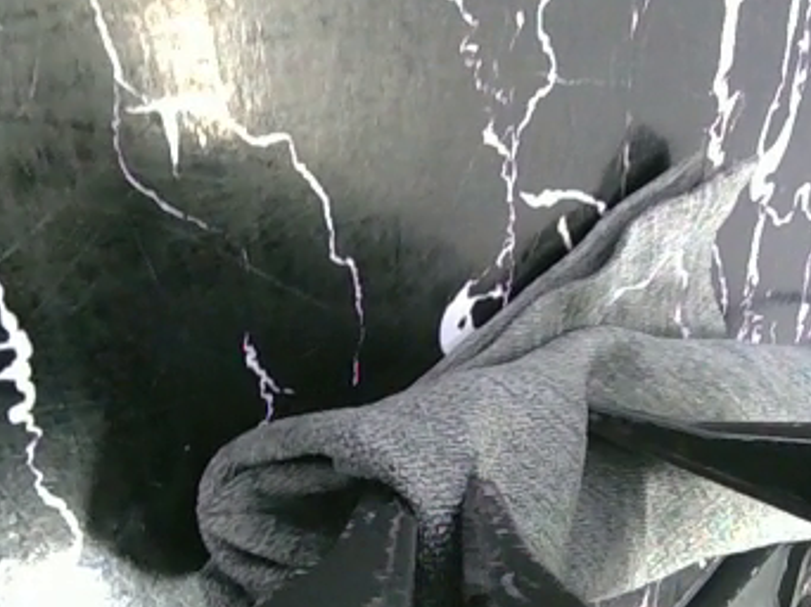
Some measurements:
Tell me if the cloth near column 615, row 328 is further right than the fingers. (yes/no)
Yes
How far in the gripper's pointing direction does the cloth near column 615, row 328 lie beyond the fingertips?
About 6.9 centimeters
